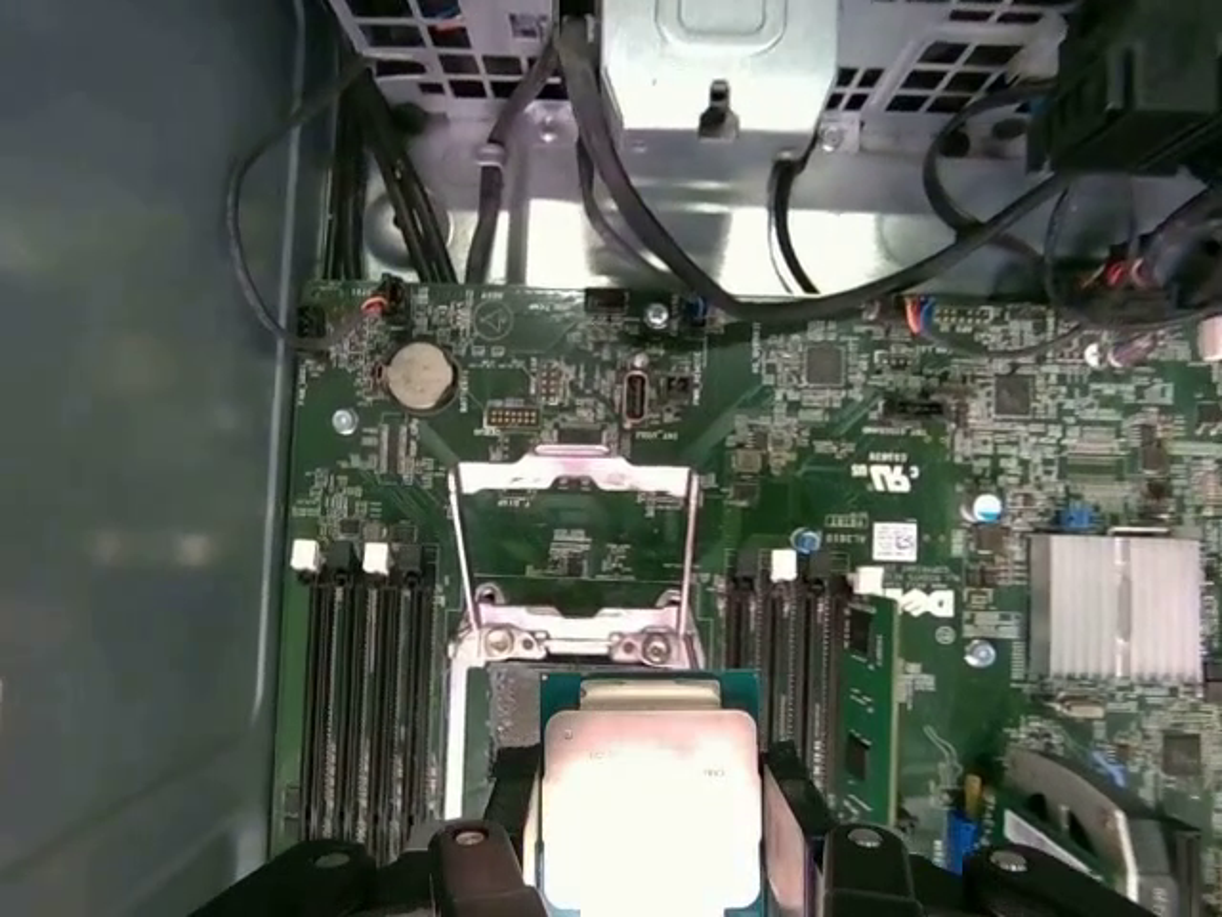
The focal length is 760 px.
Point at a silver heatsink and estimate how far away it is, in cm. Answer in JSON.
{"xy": [1114, 597], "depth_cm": 21.6}
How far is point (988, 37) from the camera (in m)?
0.202
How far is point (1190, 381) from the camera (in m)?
0.230
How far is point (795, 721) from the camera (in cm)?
22.2
